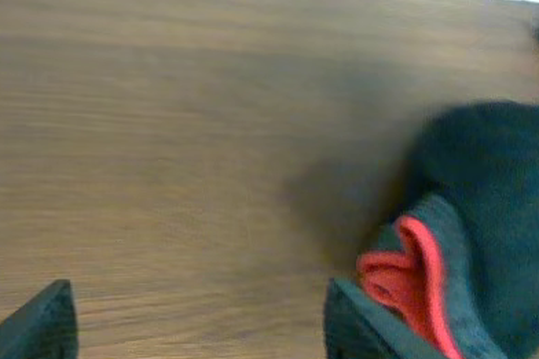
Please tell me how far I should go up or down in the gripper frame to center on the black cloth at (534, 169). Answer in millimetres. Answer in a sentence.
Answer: The up/down move of the end effector in its own frame that lines it up with the black cloth at (534, 169) is 122 millimetres down.
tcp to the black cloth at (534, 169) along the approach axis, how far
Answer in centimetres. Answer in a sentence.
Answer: The remaining forward travel before the fingers are even with the black cloth at (534, 169) is 27.5 centimetres.
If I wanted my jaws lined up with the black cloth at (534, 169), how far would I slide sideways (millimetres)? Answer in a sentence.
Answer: The off-center distance of the black cloth at (534, 169) from the gripper centerline is 295 millimetres to the right.
